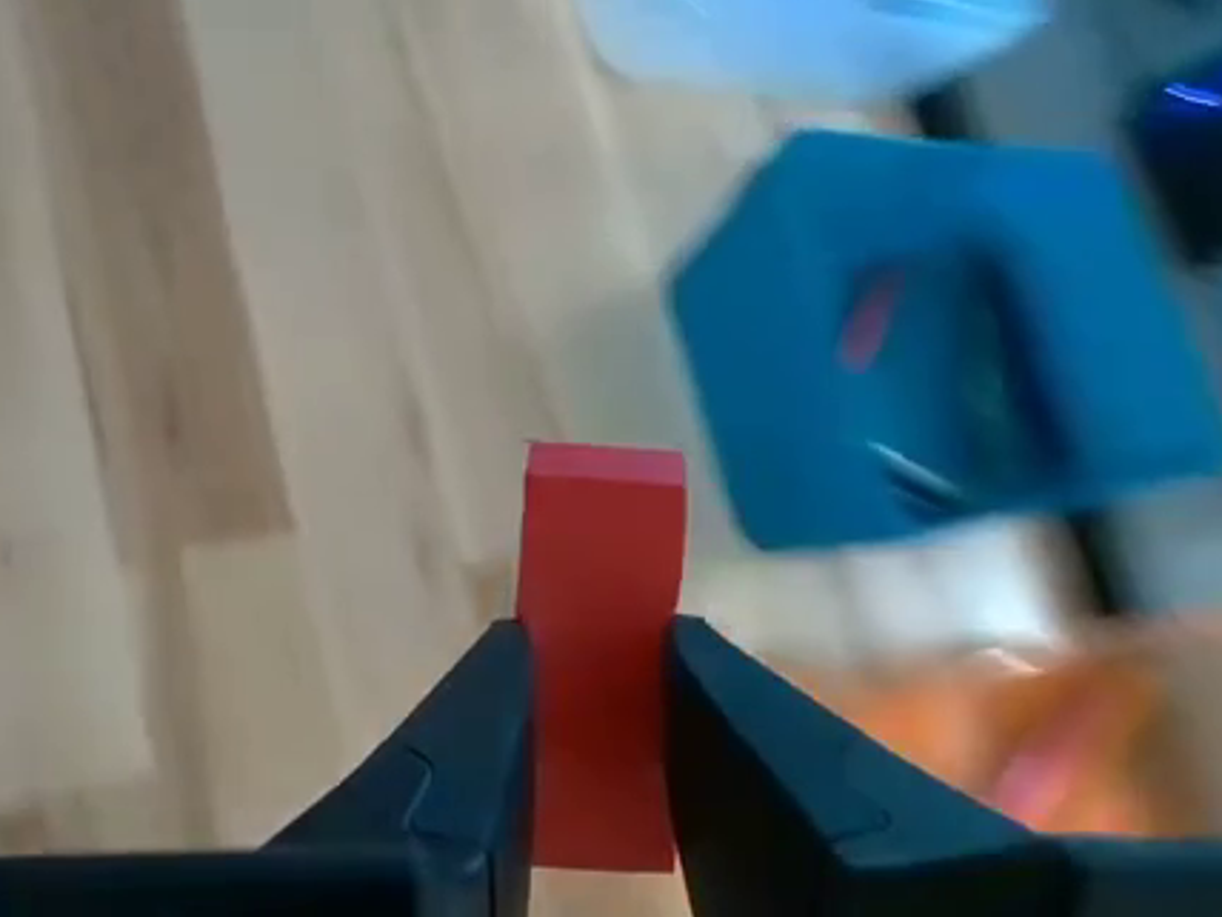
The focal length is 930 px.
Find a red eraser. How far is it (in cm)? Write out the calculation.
Location: (601, 649)
Edges: (591, 870), (605, 447)
Span in the image = √((605 − 591)² + (870 − 447)²) = 423 px
Physical span ≈ 4.7 cm
Depth = focal length × physical span / span in the image = 930 × 4.7 / 423 = 10.3 cm
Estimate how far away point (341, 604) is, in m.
0.241
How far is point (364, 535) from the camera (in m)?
0.249
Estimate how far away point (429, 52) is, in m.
0.301
